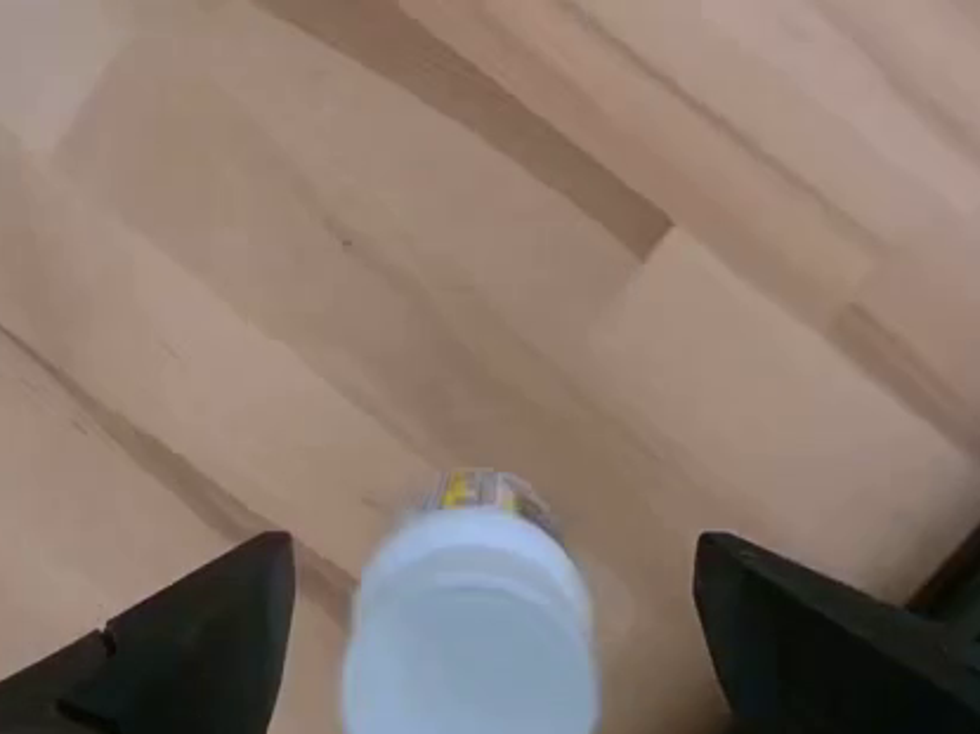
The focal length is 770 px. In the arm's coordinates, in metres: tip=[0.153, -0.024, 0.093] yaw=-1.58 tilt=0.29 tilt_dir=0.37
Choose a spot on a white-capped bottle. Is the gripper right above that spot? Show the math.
White-capped bottle: pixel (466, 669)
Spot straight below the gripper: (511, 491)
Error right in the picture ≈ -0.008 m
Error up in the picture ≈ -0.025 m
Picture right, in the arm's axes = (cos(yaw), sin(yaw)) = (cos(-1.58), sin(-1.58)) = (-0.009, -1.000)
Picture up, in the arm's axes = (-sin(yaw), cos(yaw)) = (1.000, -0.009)
Move = error right · picture right + error up · picture up = -0.008 · (-0.009, -1.000) + (-0.025) · (1.000, -0.009) = (-0.025, 0.008) m
Goal = tip + move = (0.153, -0.024) + (-0.025, 0.008) = (0.128, -0.016) m
Length of the move = √((-0.025)² + 0.008²) = 0.026 m
Lined up (within 0.02 m)? 0.026 ≥ 0.02, so no
